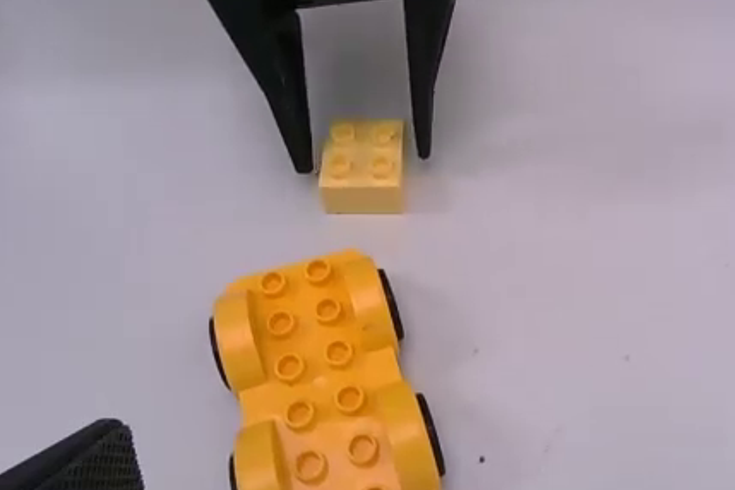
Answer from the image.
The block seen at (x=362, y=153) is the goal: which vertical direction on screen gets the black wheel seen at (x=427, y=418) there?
up
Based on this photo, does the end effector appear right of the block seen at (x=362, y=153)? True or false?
true
